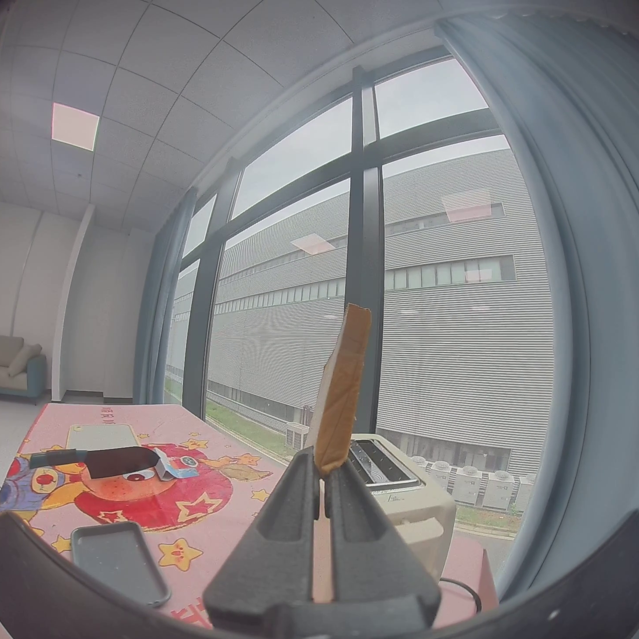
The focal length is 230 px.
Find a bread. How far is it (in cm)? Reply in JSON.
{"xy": [342, 385], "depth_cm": 8.5}
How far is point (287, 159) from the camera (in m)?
1.355
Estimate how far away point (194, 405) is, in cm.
161.2
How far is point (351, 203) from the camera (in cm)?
82.6
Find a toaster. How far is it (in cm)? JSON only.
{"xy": [398, 492], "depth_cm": 18.0}
